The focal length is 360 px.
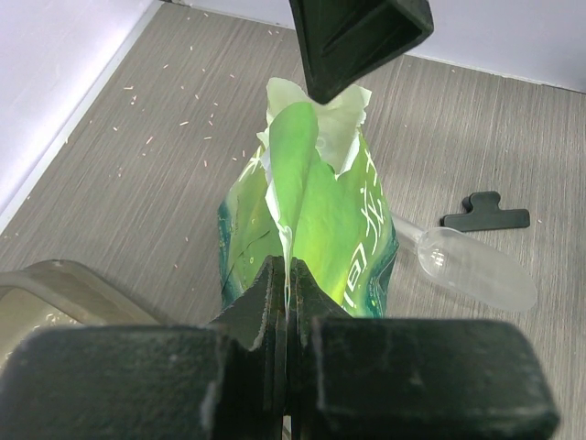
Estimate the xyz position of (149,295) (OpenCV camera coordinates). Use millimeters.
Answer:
(-166, 85, 412)

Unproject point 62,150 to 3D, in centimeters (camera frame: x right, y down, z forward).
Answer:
(-32.3, -9.9, 49.7)

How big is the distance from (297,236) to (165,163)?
368 mm

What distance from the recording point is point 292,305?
0.093 meters

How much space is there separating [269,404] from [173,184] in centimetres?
43.7

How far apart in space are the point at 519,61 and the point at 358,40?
47.0 cm

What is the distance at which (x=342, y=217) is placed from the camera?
0.198m

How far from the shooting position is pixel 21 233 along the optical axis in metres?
0.452

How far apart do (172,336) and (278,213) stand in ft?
0.334

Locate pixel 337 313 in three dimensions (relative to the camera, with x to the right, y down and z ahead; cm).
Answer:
(1.1, 2.2, 8.7)

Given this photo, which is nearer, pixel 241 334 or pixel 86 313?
pixel 241 334

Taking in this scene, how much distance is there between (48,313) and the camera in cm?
38.9

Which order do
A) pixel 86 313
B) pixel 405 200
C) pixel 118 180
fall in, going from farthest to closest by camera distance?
pixel 118 180, pixel 405 200, pixel 86 313

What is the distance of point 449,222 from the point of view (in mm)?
418

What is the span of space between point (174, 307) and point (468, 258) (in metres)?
0.339

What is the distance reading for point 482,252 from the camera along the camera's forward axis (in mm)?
410

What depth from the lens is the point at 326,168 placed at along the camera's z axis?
0.186 m

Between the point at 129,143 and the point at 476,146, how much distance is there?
0.466 m

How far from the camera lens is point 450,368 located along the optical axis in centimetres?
3.2

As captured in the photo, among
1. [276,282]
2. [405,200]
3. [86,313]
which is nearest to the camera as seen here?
[276,282]

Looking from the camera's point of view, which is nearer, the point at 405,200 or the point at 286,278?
the point at 286,278

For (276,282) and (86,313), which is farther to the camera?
(86,313)

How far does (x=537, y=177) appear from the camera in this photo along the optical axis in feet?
1.455
